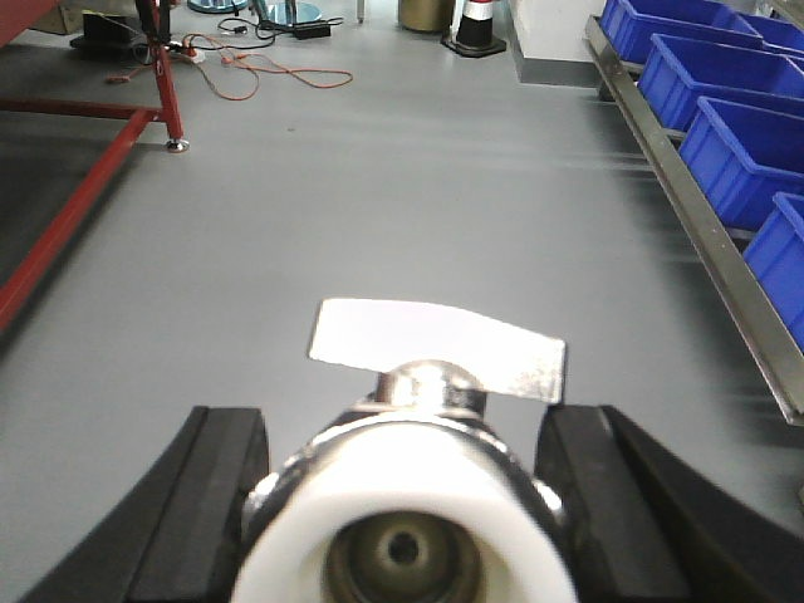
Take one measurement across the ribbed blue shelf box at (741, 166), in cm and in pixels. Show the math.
Real size ≈ 27.5 cm
Opposite edges: (730, 227), (753, 107)
Size in the image = √((753 - 730)² + (227 - 107)²) = 122 px
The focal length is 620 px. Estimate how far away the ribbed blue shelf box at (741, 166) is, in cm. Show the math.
Distance from the camera = focal length × real size / size in the image = 620 × 27.5 / 122 = 139.8 cm
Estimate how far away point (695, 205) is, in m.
1.57
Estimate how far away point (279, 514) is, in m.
0.09
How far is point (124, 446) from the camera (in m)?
1.31
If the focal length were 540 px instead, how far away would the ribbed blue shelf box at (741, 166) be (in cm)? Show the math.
Distance from the camera = focal length × real size / size in the image = 540 × 27.5 / 122 = 121.7 cm
